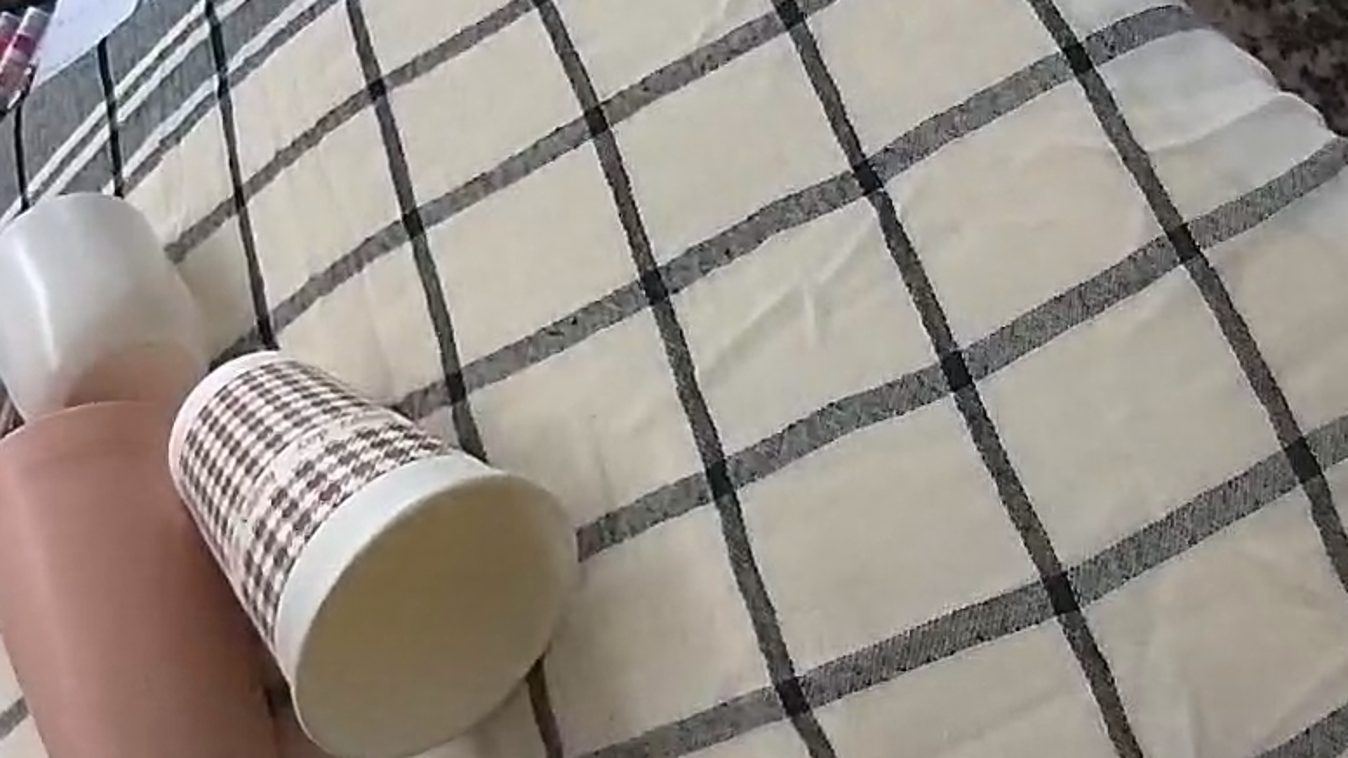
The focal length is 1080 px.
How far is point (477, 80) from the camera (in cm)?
29.6
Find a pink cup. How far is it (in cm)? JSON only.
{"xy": [119, 623], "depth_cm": 25.3}
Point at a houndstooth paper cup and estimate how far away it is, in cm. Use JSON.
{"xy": [399, 574], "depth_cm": 20.9}
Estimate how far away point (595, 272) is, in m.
0.265
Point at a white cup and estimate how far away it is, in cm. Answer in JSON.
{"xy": [80, 308], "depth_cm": 28.3}
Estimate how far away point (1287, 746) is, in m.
0.170
